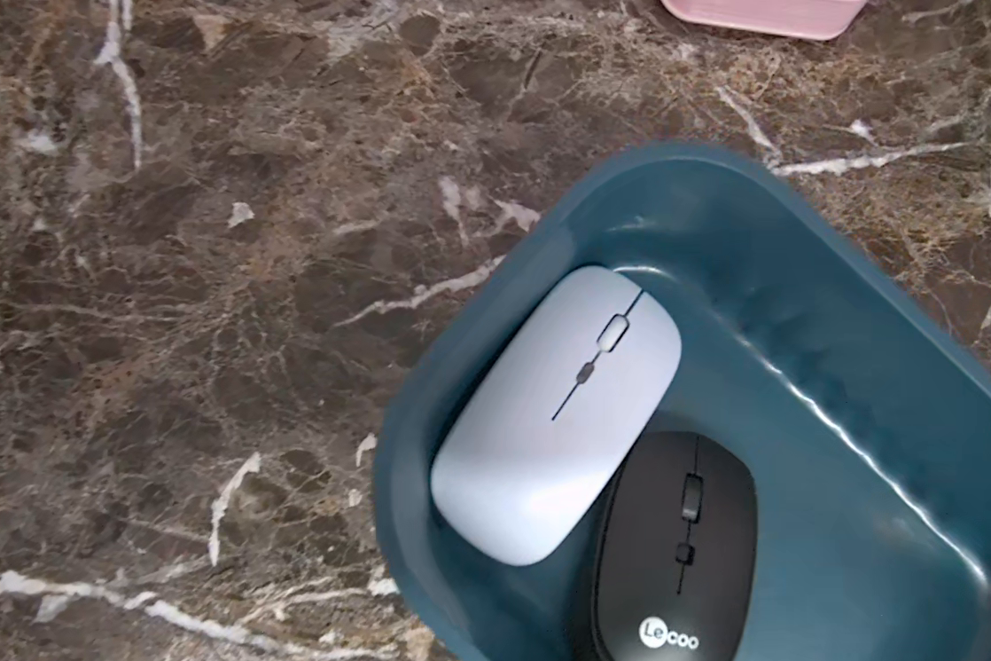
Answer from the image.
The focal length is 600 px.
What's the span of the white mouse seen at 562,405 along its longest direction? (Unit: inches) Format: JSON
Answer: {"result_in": 4.2}
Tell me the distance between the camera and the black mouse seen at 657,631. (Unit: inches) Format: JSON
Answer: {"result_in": 8.0}
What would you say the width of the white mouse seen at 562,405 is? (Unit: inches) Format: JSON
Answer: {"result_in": 2.2}
